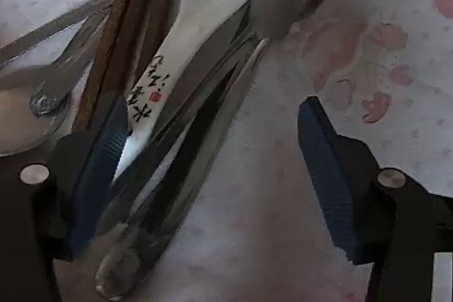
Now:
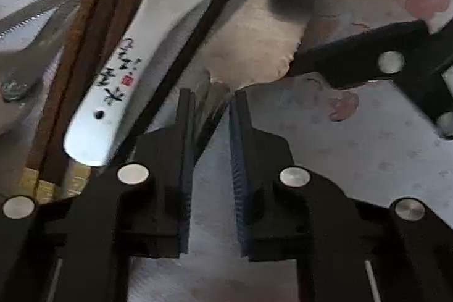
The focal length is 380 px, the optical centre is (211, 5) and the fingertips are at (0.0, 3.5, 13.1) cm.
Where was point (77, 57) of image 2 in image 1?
[107, 69]
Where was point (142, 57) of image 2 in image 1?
[171, 72]
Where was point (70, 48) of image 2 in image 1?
[99, 60]
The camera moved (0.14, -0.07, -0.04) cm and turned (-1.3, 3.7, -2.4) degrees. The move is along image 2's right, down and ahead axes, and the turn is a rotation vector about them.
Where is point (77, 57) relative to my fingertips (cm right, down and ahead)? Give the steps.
In image 1: (107, 69)
Lens distortion: small
Without the rotation = (107, 69) rotated by (1.3, -3.7, 2.4) degrees = (78, 56)
Shift in x = 78 - 77 = 1 px, too small to triangulate
Estimated depth ≈ 14.8 cm
Right of the camera ≈ -5.5 cm
Down from the camera ≈ 2.1 cm
Offset = (right, down, depth) - fingertips = (-5.5, 2.1, 14.8) - (0.0, 3.5, 13.1) = (-5.5, -1.4, 1.7) cm
Between the fingers? no
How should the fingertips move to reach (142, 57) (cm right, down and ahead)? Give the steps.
In image 1: (171, 72)
Lens distortion: small
Without the rotation = (171, 72) rotated by (1.3, -3.7, 2.4) degrees = (144, 61)
Shift in y = 61 - 57 = 4 px, too small to triangulate
Estimated depth ≈ 13.9 cm
Right of the camera = (x - centre x) * depth / focal length = (142 - 211) * 13.9 / 380 = -2.5 cm
Down from the camera = (y - centre y) * depth / focal length = (57 - 5) * 13.9 / 380 = 1.9 cm
Offset = (right, down, depth) - fingertips = (-2.5, 1.9, 13.9) - (0.0, 3.5, 13.1) = (-2.5, -1.6, 0.8) cm
Between the fingers? maybe
